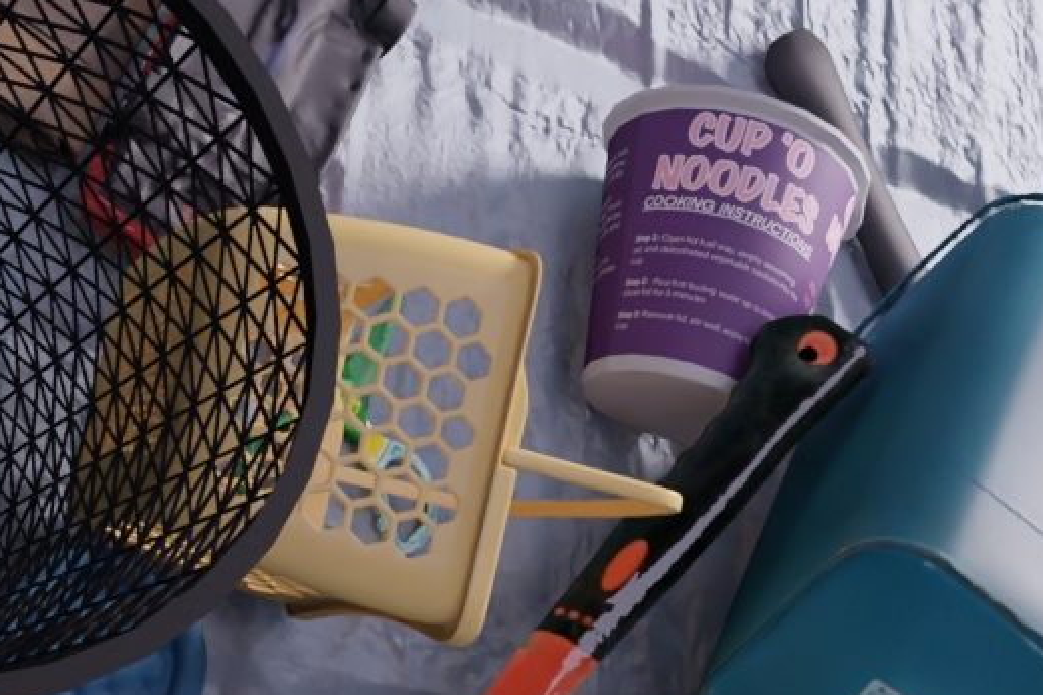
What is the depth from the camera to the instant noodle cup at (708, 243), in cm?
81.4
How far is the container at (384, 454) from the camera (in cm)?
62.7
